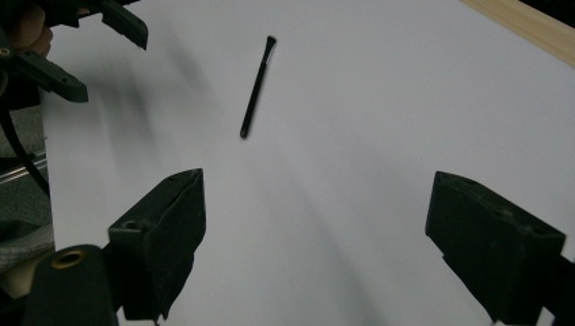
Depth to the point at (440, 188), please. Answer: 9.0 centimetres
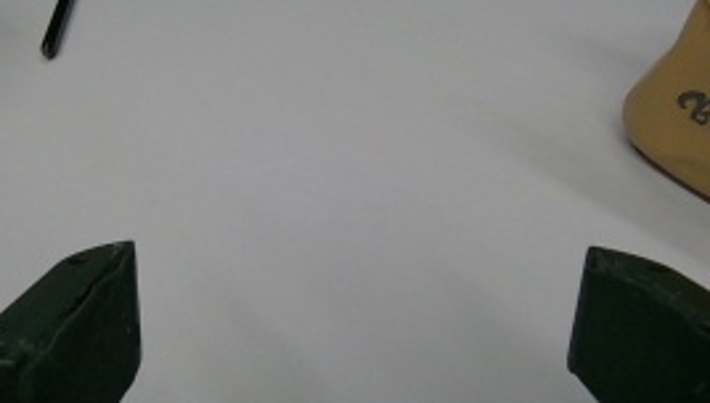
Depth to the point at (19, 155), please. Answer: 24.3 centimetres
